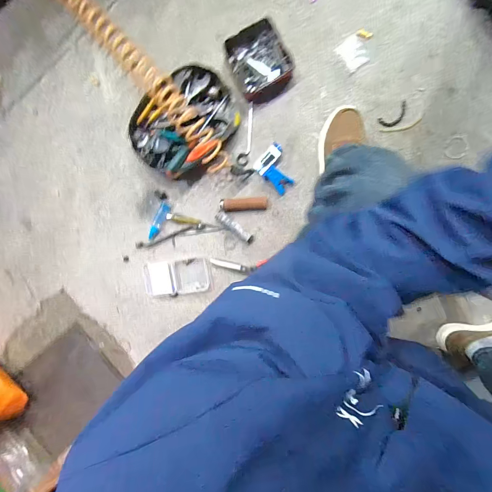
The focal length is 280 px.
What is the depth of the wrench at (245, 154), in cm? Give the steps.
Edges: (252, 103), (238, 165)
True span across the view: about 18.3 cm
Span in pixels = sqrt((252 - 238)^2 + (165 - 103)^2) = 64 px
Depth = focal length * true span / span in pixels = 280 * 18.3 / 64 = 80.1 cm
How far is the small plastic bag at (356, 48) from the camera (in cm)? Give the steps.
Edges: (338, 56), (372, 33)
True span across the view: about 11.4 cm
Span in pixels = sqrt((372 - 338)^2 + (56 - 33)^2) = 41 px
Depth = focal length * true span / span in pixels = 280 * 11.4 / 41 = 77.9 cm
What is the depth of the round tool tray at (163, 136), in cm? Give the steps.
Edges: (139, 158), (227, 85)
True span across the view: about 31.9 cm
Span in pixels = sqrt((227 - 139)^2 + (158 - 85)^2) = 114 px
Depth = focal length * true span / span in pixels = 280 * 31.9 / 114 = 78.4 cm
